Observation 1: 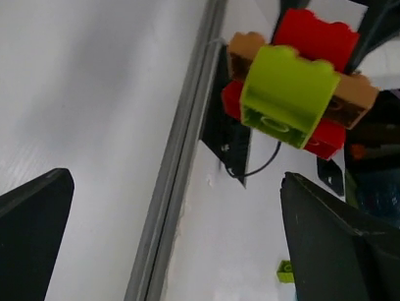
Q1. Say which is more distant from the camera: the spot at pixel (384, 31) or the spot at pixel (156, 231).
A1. the spot at pixel (156, 231)

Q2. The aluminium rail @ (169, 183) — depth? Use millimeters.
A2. 450 millimetres

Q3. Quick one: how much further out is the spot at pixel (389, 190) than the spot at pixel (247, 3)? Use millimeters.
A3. 3548 millimetres

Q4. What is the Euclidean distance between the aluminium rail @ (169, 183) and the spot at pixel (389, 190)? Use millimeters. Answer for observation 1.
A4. 4388 millimetres

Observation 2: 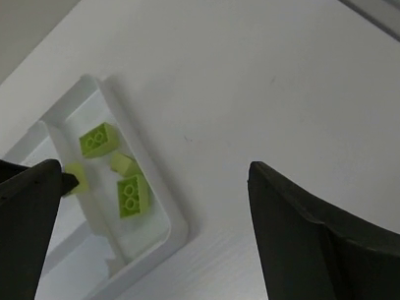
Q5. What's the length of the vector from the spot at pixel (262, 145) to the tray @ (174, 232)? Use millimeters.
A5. 132 millimetres

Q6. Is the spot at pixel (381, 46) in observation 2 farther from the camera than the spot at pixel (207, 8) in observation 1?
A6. nope

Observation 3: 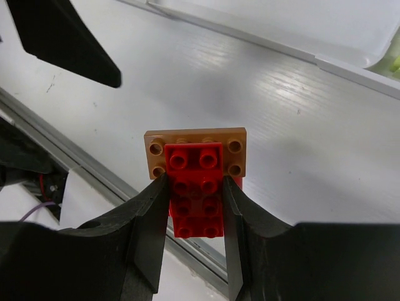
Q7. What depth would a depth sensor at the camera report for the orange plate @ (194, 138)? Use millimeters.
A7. 149 millimetres

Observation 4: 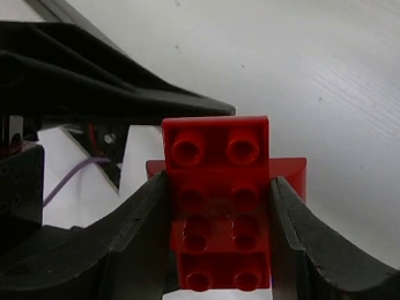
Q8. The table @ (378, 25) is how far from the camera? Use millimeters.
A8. 272 millimetres

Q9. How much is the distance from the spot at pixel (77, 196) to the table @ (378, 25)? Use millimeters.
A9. 490 millimetres

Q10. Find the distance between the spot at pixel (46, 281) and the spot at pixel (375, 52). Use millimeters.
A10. 264 millimetres

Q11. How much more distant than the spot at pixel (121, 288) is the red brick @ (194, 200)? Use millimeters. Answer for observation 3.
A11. 75 millimetres

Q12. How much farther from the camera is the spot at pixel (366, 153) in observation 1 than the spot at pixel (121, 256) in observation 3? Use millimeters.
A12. 4311 millimetres

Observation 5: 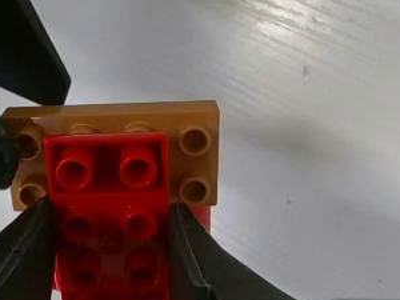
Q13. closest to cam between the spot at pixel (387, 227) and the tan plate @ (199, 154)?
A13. the tan plate @ (199, 154)

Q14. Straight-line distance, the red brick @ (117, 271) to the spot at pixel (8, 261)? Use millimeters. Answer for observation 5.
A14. 55 millimetres

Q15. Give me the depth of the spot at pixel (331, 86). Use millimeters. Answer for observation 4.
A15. 309 millimetres

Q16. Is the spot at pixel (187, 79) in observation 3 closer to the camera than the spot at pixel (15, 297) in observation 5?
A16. nope

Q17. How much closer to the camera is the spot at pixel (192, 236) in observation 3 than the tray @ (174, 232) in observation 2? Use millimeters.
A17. 256 millimetres

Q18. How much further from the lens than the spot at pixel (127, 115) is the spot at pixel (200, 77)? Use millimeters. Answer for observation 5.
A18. 118 millimetres

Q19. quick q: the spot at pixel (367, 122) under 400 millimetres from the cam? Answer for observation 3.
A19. yep

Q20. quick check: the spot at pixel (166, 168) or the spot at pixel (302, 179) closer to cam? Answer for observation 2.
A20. the spot at pixel (302, 179)

